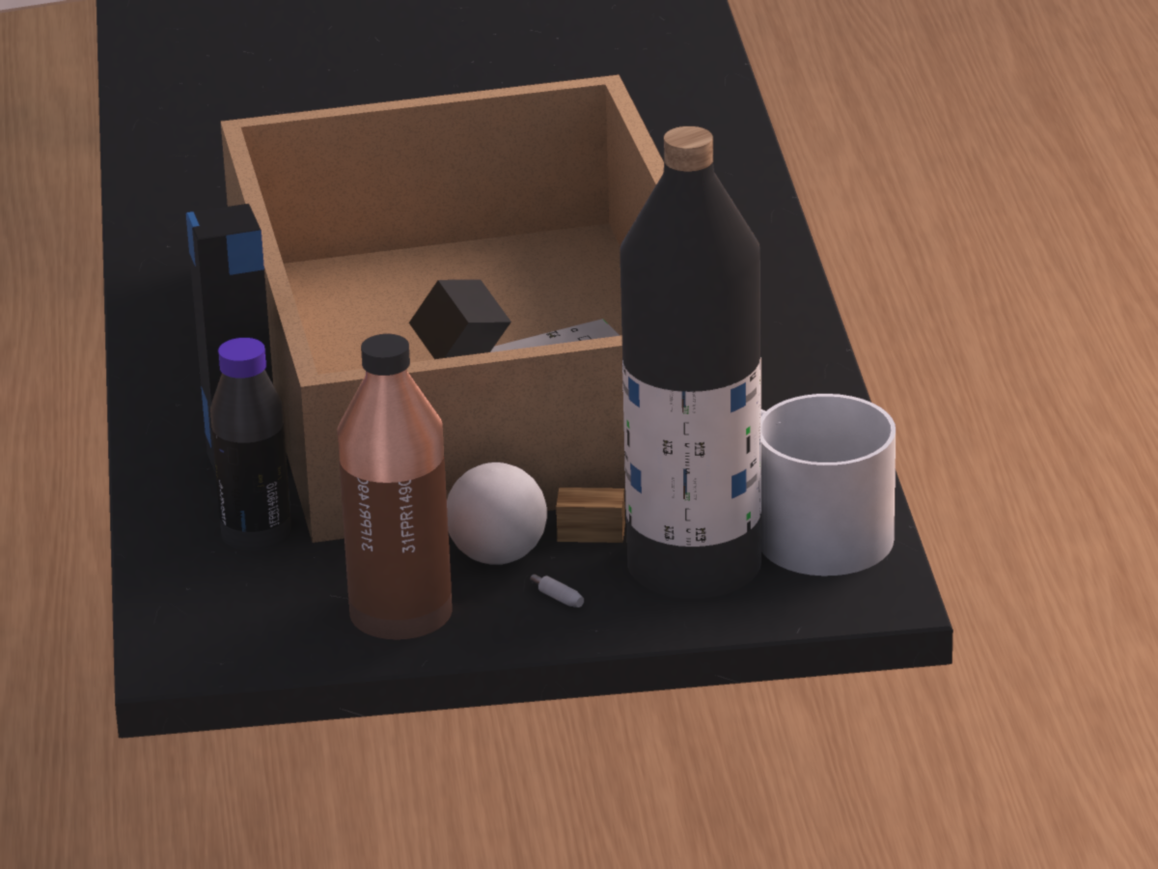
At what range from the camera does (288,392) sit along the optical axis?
104.13 inches

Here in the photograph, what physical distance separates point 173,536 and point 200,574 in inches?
2.05

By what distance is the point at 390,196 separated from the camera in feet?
9.627

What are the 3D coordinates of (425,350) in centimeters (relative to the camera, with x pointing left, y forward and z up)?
(11.1, 282.5, 6.0)

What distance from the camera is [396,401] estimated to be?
2440mm

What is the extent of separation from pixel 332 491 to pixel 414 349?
25.5 cm

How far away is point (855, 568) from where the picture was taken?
2.563 m

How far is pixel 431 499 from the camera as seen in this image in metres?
2.471

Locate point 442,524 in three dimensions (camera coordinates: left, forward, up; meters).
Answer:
(0.087, 2.491, -0.057)

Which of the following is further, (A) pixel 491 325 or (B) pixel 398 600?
(A) pixel 491 325

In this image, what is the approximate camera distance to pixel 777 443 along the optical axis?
8.520 ft

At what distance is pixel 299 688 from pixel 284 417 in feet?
0.931

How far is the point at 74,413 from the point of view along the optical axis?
4.285 metres

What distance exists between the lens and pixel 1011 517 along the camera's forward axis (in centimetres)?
405.3

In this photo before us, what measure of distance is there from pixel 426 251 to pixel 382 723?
0.914 meters

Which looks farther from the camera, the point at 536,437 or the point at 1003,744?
the point at 1003,744

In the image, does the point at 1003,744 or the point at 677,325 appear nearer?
the point at 677,325
